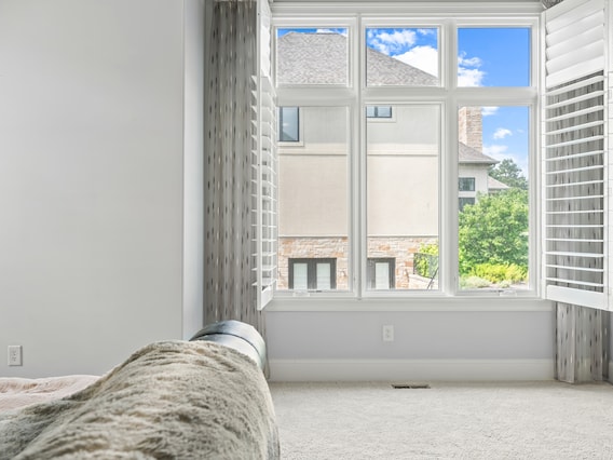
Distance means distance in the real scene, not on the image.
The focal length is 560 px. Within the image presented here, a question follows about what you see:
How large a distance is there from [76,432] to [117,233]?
2.55m

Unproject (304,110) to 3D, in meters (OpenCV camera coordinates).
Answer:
(-0.01, -0.86, 4.04)

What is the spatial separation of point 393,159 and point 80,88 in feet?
6.95

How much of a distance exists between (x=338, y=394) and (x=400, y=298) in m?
0.83

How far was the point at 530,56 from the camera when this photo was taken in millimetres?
4024

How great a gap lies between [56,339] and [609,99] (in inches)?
140

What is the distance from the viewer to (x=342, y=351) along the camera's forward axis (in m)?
3.92

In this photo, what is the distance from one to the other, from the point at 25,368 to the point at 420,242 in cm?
265

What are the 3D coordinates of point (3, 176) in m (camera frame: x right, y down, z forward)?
(-1.66, -0.29, 3.05)

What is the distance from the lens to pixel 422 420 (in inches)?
120

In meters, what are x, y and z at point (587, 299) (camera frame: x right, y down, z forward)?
(1.80, 0.44, 3.59)

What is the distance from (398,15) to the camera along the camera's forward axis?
3.95m

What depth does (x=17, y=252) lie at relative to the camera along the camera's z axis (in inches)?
120

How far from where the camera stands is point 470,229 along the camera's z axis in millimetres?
4008

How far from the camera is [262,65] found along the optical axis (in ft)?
11.2

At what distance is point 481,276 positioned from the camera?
4020 millimetres

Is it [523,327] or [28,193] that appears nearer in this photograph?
[28,193]

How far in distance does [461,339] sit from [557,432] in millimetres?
1105

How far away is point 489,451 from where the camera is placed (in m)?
2.62

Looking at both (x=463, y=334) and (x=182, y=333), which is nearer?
(x=182, y=333)
